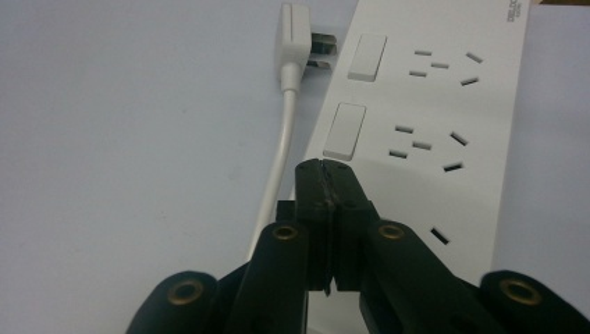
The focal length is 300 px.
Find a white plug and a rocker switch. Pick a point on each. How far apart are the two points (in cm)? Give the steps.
White plug: pixel (291, 35), depth ≈ 16.6 cm
Rocker switch: pixel (344, 130), depth ≈ 14.8 cm
Difference across the image ≈ 6.0 cm
Depth difference = 16.6 − 14.8 = 1.8 cm
Total distance = √(difference across the image² + depth difference²) = √(6.0² + 1.8²) = 6.3 cm
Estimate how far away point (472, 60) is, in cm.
14.5
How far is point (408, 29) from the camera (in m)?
0.159
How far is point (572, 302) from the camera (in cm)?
12.4
